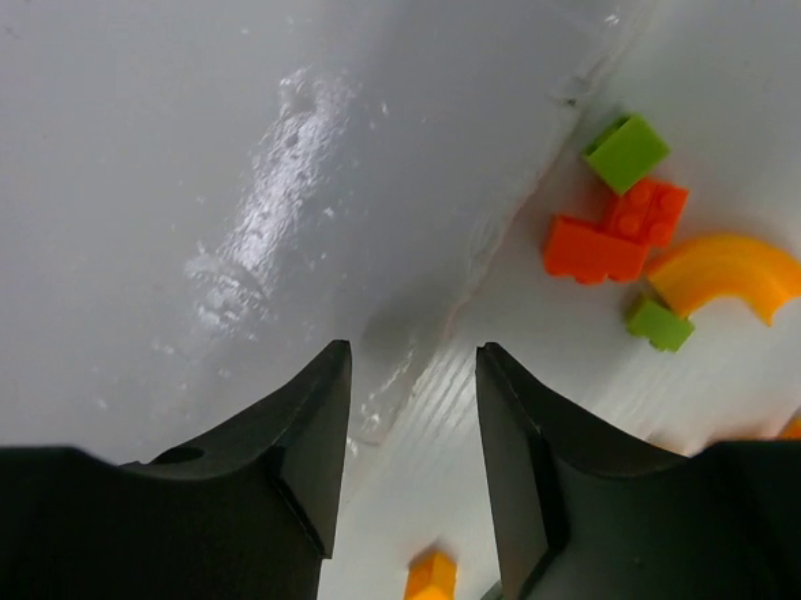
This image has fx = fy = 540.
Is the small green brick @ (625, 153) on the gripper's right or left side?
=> Right
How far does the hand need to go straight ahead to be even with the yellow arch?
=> 1.4 cm
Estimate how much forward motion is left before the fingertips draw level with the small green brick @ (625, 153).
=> 2.7 cm
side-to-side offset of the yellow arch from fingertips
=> 8.3 cm right
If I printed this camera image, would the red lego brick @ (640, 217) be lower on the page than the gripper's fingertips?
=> No
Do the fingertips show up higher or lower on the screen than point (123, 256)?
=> Lower
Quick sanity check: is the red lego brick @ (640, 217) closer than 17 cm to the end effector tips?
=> Yes
